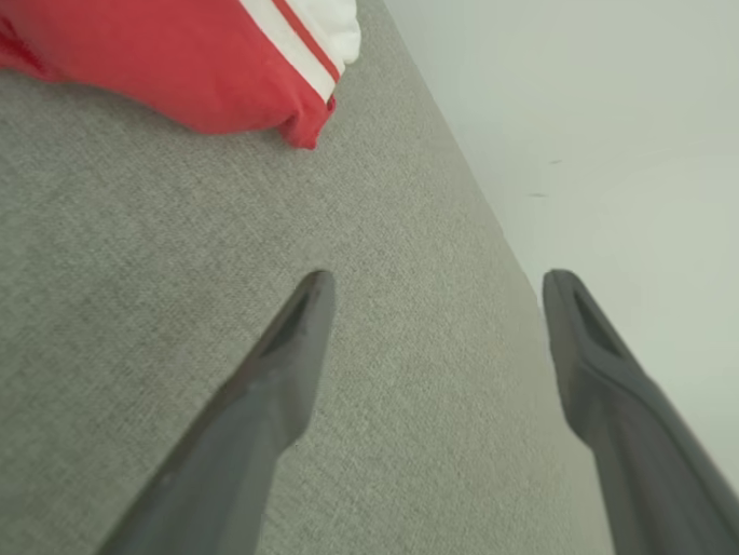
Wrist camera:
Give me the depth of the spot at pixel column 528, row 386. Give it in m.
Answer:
0.341
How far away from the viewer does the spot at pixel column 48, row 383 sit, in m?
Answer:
0.127
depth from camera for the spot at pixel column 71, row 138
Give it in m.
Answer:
0.139
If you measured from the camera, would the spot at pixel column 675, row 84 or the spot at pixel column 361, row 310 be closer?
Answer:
spot at pixel column 361, row 310
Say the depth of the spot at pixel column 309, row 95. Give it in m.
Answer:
0.176
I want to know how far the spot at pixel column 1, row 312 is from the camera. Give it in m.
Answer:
0.122
